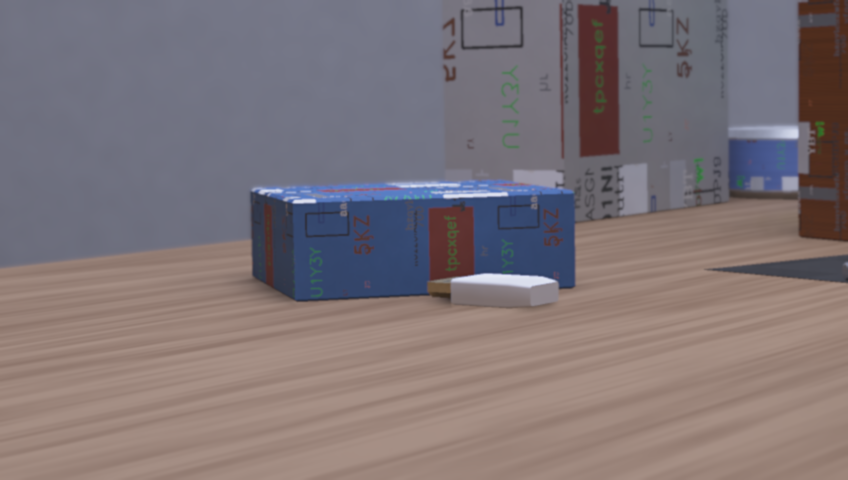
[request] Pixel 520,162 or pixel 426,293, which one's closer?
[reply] Pixel 426,293 is closer.
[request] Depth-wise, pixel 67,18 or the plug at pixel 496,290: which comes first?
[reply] Looks like the plug at pixel 496,290.
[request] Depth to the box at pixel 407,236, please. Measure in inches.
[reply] 20.3in or so.
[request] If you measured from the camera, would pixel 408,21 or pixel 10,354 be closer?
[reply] Should be pixel 10,354.
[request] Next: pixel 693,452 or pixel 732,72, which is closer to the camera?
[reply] Pixel 693,452, by the look of it.
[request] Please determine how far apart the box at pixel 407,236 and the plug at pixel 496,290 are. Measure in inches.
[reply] Roughly 1.6in in a straight line.
